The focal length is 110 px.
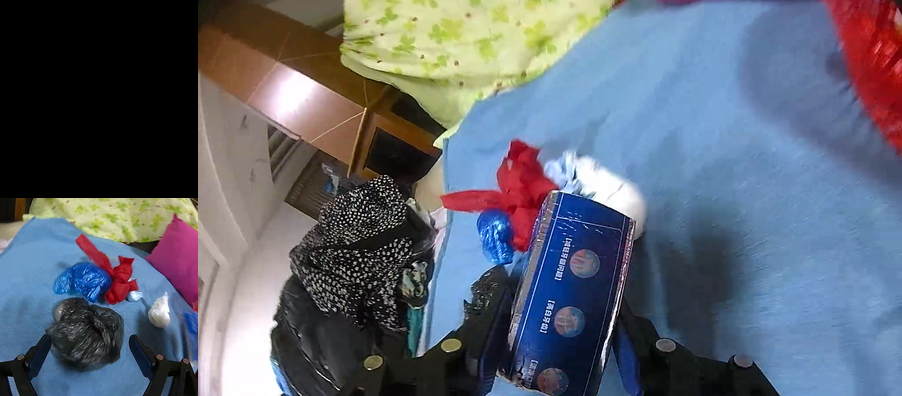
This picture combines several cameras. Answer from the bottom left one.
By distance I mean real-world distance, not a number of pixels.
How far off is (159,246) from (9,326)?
2.147 ft

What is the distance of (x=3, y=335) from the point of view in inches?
4.29

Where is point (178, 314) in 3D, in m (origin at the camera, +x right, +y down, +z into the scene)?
(0.293, 0.052, 0.295)

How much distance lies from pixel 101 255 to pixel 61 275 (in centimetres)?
9.3

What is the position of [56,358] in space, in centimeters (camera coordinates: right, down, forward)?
(-5.9, 8.6, 12.0)

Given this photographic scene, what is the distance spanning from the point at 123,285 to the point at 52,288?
5.71 inches

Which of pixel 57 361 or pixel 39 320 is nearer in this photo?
pixel 57 361

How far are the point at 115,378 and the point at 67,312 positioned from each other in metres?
0.12

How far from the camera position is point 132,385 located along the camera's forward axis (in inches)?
4.53

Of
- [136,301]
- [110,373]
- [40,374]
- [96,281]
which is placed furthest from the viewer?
[136,301]

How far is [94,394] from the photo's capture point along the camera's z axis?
97 mm

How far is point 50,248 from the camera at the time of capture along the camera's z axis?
1.056 feet

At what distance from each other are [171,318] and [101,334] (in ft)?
0.87

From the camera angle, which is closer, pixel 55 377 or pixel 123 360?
pixel 55 377

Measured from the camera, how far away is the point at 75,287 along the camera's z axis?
0.617ft

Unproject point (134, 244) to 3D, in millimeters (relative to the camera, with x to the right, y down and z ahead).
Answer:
(307, -450, 777)

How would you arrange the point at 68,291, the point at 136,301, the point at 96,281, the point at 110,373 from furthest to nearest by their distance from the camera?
the point at 136,301 → the point at 68,291 → the point at 96,281 → the point at 110,373

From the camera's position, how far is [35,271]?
224 mm

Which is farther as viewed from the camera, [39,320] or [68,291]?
[68,291]

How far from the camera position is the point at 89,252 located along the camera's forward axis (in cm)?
18.0

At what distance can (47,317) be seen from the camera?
15.8 centimetres

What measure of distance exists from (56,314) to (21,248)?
34.8 cm

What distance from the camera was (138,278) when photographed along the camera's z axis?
324 mm
